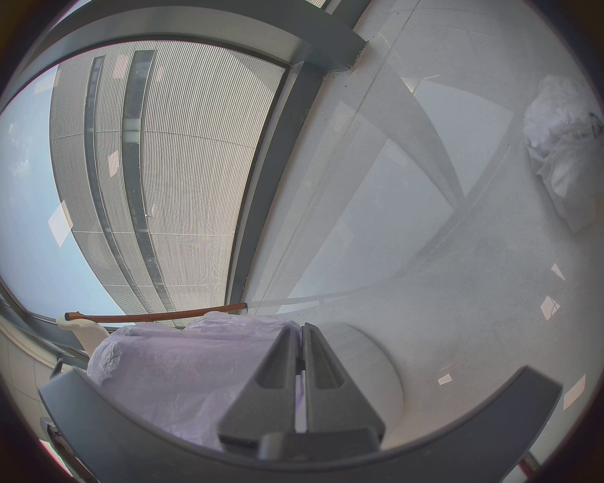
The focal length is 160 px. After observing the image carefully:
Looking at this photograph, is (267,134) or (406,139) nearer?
(406,139)

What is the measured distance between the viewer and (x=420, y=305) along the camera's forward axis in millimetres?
120

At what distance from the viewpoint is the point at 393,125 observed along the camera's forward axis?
0.139 meters

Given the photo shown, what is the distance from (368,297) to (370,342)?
0.168ft

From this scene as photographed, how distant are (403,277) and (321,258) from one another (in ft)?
0.411

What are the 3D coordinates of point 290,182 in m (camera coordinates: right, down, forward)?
(-0.022, -0.123, 0.325)

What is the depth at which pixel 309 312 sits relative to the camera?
26.2 cm

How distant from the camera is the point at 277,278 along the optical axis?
372 millimetres

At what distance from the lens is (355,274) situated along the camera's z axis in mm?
186

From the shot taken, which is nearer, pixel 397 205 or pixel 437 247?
pixel 437 247

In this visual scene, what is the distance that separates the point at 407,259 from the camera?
135mm

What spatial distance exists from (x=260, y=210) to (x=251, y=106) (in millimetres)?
252

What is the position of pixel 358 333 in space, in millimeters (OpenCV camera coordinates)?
(68, 108, 173)

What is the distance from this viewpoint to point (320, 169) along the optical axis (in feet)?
0.805

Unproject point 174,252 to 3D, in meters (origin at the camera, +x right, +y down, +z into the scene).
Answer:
(-0.457, 0.037, 0.498)

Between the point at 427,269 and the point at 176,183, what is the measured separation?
0.524m

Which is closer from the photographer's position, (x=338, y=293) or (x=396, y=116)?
(x=396, y=116)

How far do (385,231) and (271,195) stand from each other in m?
0.303

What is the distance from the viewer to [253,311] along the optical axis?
559 millimetres

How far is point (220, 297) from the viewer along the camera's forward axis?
0.787 meters

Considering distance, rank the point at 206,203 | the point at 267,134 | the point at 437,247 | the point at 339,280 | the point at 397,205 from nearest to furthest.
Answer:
the point at 437,247
the point at 397,205
the point at 339,280
the point at 267,134
the point at 206,203

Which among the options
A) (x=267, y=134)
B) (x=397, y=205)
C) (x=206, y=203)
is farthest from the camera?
(x=206, y=203)

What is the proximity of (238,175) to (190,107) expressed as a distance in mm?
206
